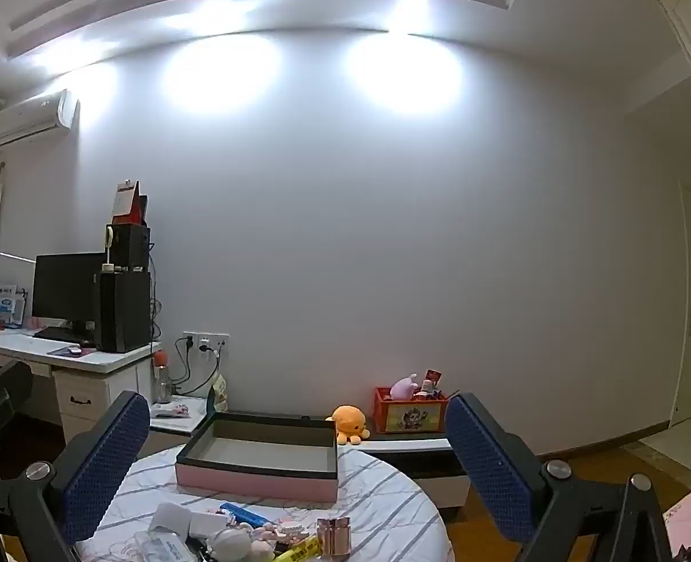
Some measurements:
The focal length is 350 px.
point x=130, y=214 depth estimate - 1.37 meters.
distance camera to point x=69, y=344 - 1.29 meters.
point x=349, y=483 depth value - 0.56 meters.
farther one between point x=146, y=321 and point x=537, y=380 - Point x=537, y=380.
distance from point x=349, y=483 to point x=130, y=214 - 1.43 meters.
